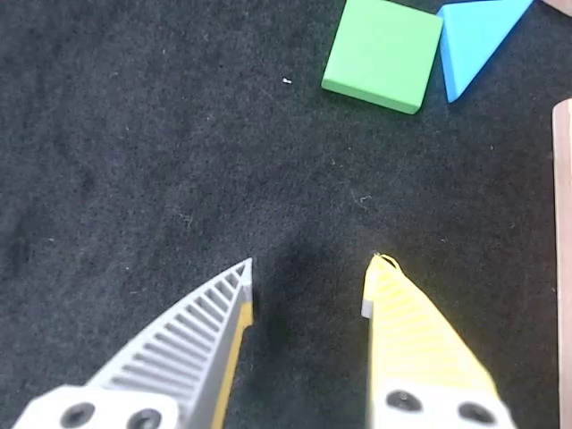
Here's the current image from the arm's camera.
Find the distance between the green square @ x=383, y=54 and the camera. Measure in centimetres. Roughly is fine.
15 cm

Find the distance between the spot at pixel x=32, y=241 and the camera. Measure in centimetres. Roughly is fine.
15 cm

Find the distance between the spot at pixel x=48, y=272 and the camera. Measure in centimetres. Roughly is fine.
15 cm

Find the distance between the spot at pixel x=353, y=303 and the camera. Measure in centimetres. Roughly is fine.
15 cm

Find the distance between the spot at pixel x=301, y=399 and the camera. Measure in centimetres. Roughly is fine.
14 cm

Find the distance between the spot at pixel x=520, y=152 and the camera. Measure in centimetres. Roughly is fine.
15 cm

